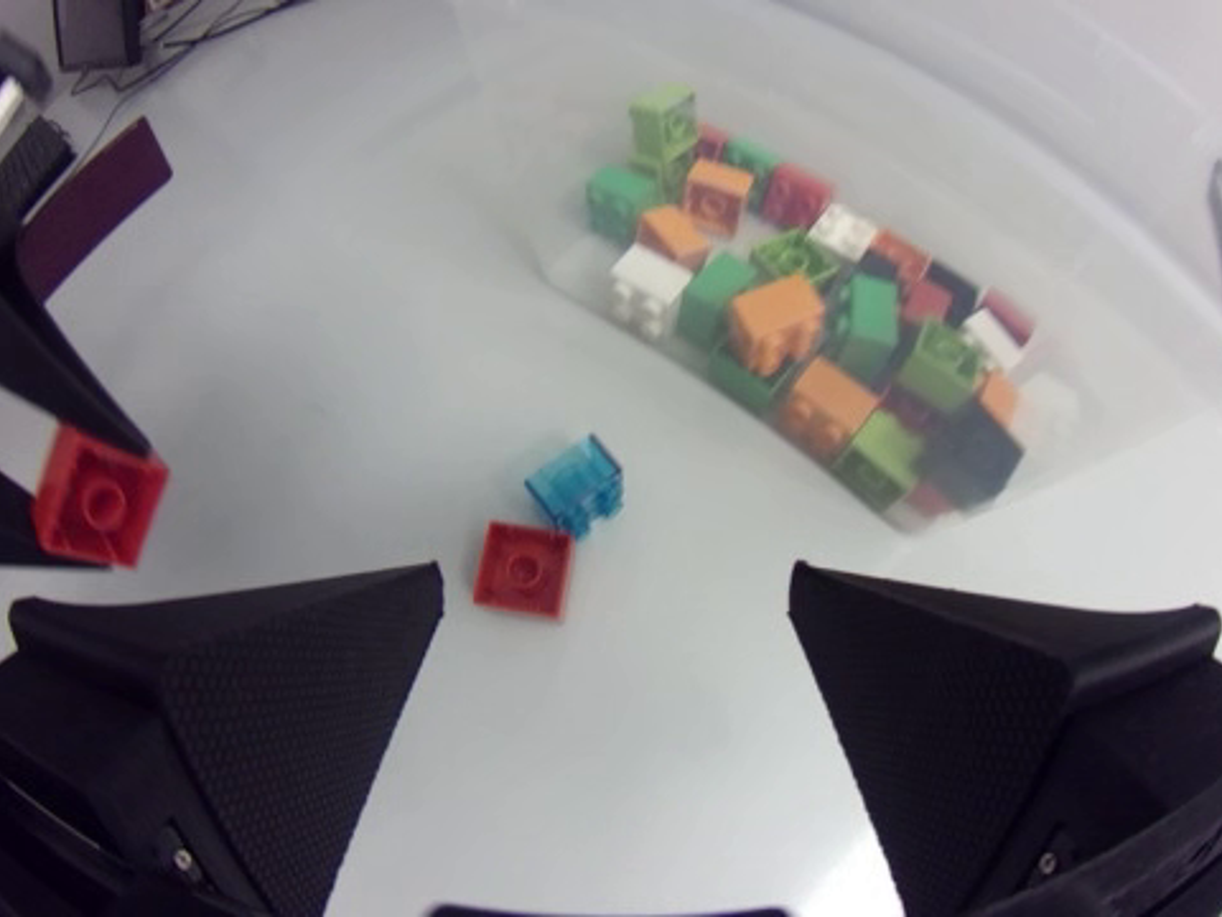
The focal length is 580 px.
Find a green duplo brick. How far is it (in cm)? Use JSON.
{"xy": [877, 467], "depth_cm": 20.7}
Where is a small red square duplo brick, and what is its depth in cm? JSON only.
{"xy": [525, 561], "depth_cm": 20.9}
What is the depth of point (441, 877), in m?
0.166
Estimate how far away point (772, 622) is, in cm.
21.4
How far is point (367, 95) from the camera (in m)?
0.387
